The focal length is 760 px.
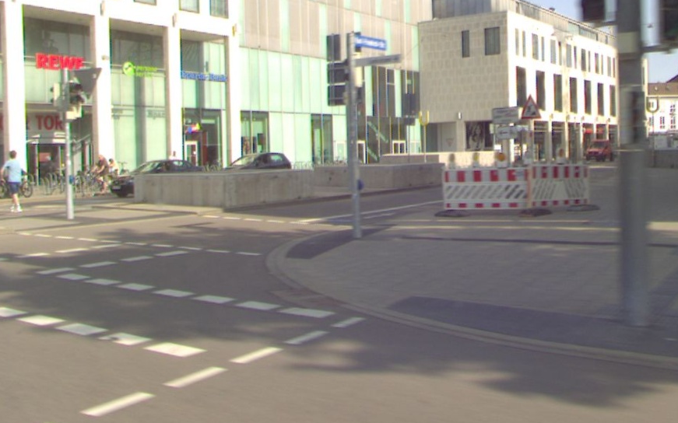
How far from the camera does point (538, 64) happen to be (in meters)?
76.5

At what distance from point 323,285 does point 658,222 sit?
7.84 metres

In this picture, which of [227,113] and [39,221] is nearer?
[39,221]

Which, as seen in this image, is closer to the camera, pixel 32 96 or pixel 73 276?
pixel 73 276

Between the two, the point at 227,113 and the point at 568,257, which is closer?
the point at 568,257

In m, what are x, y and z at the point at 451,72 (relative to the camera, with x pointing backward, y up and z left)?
(-74.37, 13.26, -11.22)

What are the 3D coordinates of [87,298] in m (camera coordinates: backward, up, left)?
(-8.94, -0.92, 2.82)

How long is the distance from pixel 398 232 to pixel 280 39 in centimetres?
4719

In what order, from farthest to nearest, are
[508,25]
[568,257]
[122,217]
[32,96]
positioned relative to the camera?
[508,25] > [32,96] > [122,217] > [568,257]

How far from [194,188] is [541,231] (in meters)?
11.2

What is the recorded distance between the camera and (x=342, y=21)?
66.1 meters

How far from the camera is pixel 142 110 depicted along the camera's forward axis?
49.3m

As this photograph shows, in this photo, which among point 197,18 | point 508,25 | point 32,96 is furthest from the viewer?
point 508,25

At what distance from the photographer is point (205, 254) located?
12544 mm

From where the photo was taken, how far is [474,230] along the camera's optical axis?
568 inches

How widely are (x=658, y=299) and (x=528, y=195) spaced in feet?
28.9

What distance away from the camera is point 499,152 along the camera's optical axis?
212 ft

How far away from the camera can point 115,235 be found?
51.0 ft

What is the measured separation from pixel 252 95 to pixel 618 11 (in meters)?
51.9

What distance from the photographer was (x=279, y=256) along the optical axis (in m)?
12.0

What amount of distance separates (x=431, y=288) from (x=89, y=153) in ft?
143

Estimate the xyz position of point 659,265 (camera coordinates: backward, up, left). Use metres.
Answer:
(-9.67, -0.68, -4.15)

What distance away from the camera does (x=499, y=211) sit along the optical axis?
718 inches
